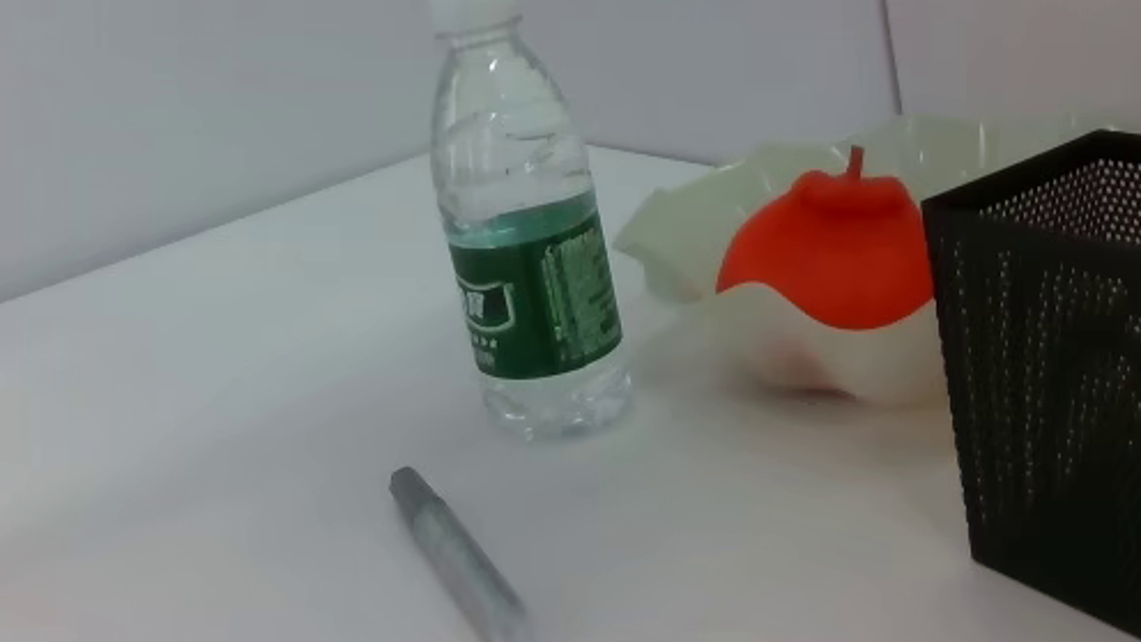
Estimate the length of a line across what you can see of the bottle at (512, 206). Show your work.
Actual size ~ 5.8 cm
Opposite edges: (442, 221), (593, 189)
Size in pixels = sqrt((593 - 442)**2 + (221 - 189)**2) = 154 px
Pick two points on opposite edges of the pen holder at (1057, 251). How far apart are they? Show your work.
Actual size ~ 12.1 cm
Opposite edges: (1054, 150), (1054, 597)
Size in pixels = 597 - 150 = 447 px
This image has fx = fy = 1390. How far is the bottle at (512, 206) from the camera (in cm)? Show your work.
Distance from the camera = focal length * actual size / size in pixels = 1390 * 5.8 / 154 = 52.4 cm
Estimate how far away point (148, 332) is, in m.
0.764
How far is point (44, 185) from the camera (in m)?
0.901
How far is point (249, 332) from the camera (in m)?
0.729
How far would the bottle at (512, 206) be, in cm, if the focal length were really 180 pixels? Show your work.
Distance from the camera = focal length * actual size / size in pixels = 180 * 5.8 / 154 = 6.8 cm
